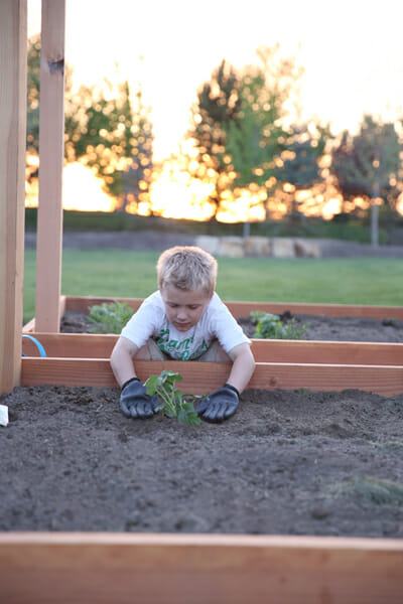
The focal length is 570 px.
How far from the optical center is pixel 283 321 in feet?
17.6

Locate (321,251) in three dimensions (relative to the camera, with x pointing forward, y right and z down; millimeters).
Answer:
(21016, 4444, -1878)

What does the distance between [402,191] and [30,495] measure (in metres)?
25.8

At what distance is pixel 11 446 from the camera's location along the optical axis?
2.10 metres

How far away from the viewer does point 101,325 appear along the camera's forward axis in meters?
4.75

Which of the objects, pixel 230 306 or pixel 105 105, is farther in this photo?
pixel 105 105

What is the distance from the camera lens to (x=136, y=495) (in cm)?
173

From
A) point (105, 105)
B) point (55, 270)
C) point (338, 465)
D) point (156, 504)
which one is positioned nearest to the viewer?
point (156, 504)

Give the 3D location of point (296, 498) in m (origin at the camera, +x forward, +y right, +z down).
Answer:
(1.74, 0.29, 0.60)

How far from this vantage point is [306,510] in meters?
1.66

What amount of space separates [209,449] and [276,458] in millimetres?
264

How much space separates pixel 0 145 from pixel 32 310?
4.60 metres

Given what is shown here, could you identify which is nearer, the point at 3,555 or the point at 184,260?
the point at 3,555

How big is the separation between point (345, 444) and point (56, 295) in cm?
246

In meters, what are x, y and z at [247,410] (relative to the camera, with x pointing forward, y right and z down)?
(2.66, 0.21, 0.51)

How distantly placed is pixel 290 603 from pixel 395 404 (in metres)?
1.68

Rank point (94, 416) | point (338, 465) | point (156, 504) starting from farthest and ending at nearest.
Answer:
point (94, 416) > point (338, 465) > point (156, 504)

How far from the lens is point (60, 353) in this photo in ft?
11.7

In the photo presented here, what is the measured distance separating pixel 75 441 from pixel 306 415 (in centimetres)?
108

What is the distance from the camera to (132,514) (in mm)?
1606

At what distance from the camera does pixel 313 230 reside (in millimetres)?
25328

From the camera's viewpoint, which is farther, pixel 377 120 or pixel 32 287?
pixel 377 120

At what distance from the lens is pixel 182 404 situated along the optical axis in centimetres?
252
